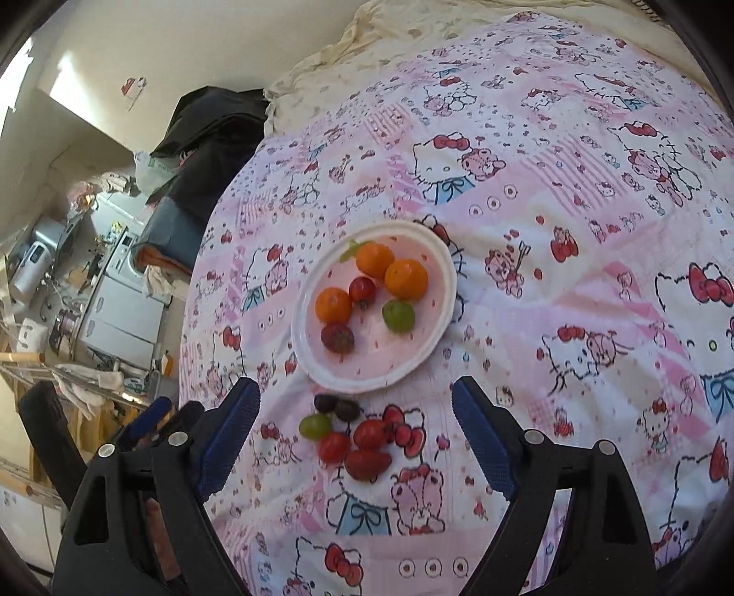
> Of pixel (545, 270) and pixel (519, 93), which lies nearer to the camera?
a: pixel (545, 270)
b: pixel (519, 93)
a
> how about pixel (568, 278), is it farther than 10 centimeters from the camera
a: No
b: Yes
b
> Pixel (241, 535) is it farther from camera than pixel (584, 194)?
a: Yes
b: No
a
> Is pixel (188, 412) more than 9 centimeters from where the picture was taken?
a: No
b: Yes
b
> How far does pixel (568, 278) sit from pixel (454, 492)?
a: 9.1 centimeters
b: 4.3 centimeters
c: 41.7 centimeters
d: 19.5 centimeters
d
